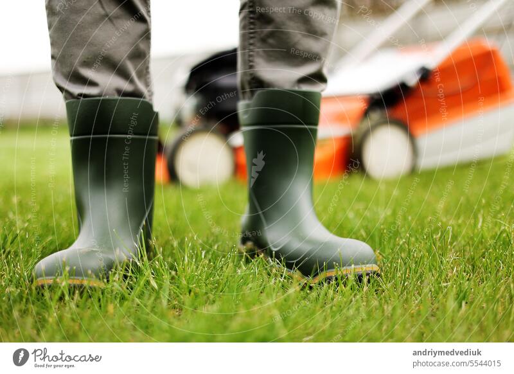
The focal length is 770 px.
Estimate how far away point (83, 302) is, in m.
1.15
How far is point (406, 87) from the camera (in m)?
2.27
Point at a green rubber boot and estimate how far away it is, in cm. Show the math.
Position in the image: (290, 189)
Opposite edges: (261, 91), (317, 280)
Size in pixels = sqrt((317 - 261)**2 + (280 - 91)**2) = 197 px
Physical size ~ 33.8 cm
Depth = focal length * physical size / size in pixels = 770 * 33.8 / 197 = 132.1 cm
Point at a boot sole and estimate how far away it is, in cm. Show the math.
Position in the image: (319, 277)
Opposite edges: (239, 250), (377, 276)
Size in pixels = sqrt((377 - 239)**2 + (276 - 250)**2) = 140 px
Physical size ~ 22.4 cm
Depth = focal length * physical size / size in pixels = 770 * 22.4 / 140 = 123.2 cm
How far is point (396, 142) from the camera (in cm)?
224.7
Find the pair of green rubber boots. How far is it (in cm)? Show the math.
Position in the image: (132, 189)
Opposite edges: (75, 187), (371, 249)
Size in pixels = sqrt((371 - 75)**2 + (249 - 187)**2) = 302 px
Physical size ~ 50.5 cm
Depth = focal length * physical size / size in pixels = 770 * 50.5 / 302 = 128.8 cm
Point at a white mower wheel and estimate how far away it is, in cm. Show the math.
Position in the image: (201, 159)
Opposite edges: (168, 159), (233, 157)
Size in pixels = sqrt((233 - 168)**2 + (159 - 157)**2) = 65 px
Physical size ~ 19.3 cm
Depth = focal length * physical size / size in pixels = 770 * 19.3 / 65 = 228.6 cm
